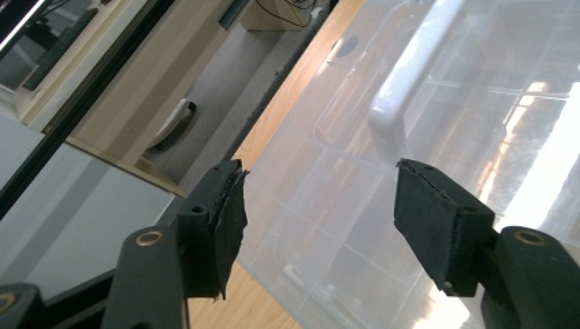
quick check: the handle at x=411, y=82 or the spot at pixel x=270, y=161 closer to cam?
handle at x=411, y=82
Camera-to-spot at pixel x=156, y=55 range, in feet? Roughly is fine. Number only.
4
Is the spot at pixel x=208, y=107 nearer the camera than the spot at pixel x=90, y=32 is?
nope
Between the spot at pixel x=11, y=121 and the spot at pixel x=170, y=165, which is at greater depth?
spot at pixel x=170, y=165
the depth at the spot at pixel x=197, y=67, in feet? Roughly is fine. Number only.
5
What's the length of the vector from the spot at pixel x=170, y=165 to the handle at x=411, y=82, in feet? Roughly is fine. Number only.
6
